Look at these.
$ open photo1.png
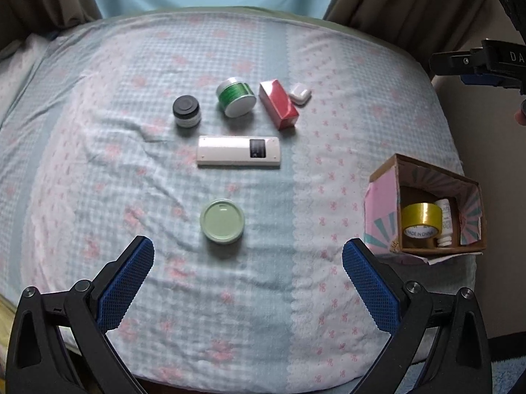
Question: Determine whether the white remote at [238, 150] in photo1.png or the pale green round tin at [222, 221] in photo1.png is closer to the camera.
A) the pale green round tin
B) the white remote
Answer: A

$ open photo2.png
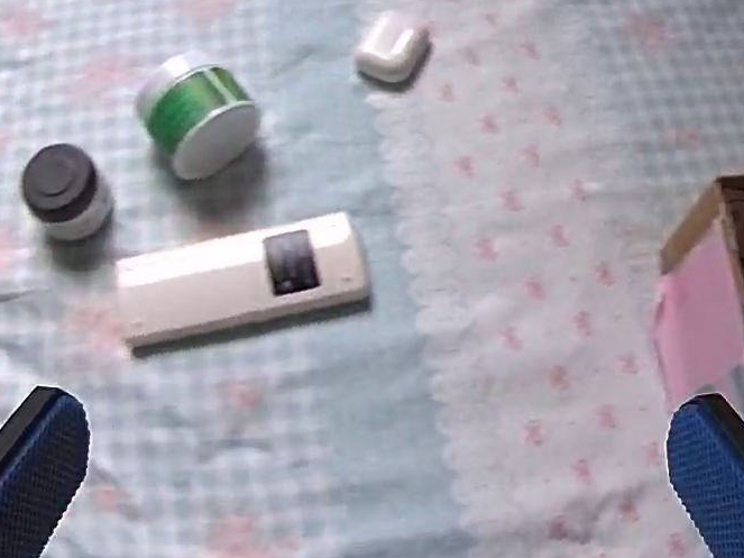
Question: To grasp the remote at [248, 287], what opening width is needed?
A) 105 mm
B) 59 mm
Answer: B

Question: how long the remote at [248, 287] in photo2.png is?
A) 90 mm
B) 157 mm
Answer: B

